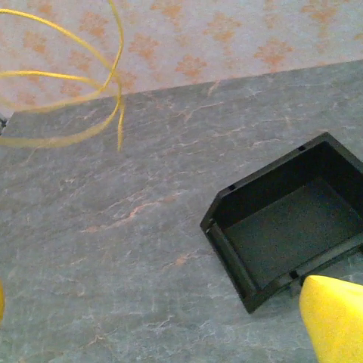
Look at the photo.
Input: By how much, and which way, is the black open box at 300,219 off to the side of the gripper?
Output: 18.6 centimetres right
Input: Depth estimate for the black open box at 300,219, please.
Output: around 36.9 centimetres
